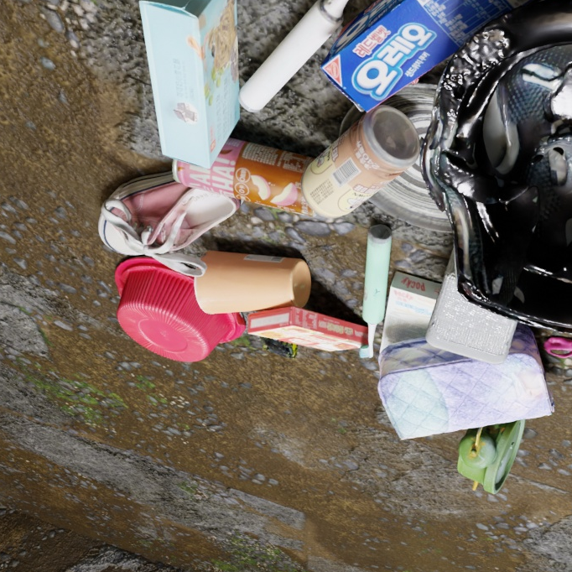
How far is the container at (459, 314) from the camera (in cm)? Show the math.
Edges: (455, 254), (427, 342)
Actual span across the line of sight ≈ 9.5 cm
Span in pixels = sqrt((455 - 427)^2 + (342 - 254)^2) = 92 px
Focal length ≈ 770 px
Distance from the camera = focal length * actual span / span in pixels = 770 * 9.5 / 92 = 79.5 cm
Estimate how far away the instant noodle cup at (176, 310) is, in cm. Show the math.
Edges: (123, 260), (230, 341)
Actual span across the line of sight ≈ 18.4 cm
Span in pixels = sqrt((230 - 123)^2 + (341 - 260)^2) = 134 px
Distance from the camera = focal length * actual span / span in pixels = 770 * 18.4 / 134 = 105.7 cm
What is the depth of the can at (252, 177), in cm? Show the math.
Edges: (173, 176), (313, 211)
Actual span across the line of sight ≈ 14.2 cm
Span in pixels = sqrt((313 - 173)^2 + (211 - 176)^2) = 144 px
Distance from the camera = focal length * actual span / span in pixels = 770 * 14.2 / 144 = 75.9 cm
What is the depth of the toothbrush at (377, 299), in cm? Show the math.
Edges: (380, 223), (370, 357)
Actual span across the line of sight ≈ 15.6 cm
Span in pixels = sqrt((380 - 370)^2 + (357 - 223)^2) = 134 px
Distance from the camera = focal length * actual span / span in pixels = 770 * 15.6 / 134 = 89.6 cm
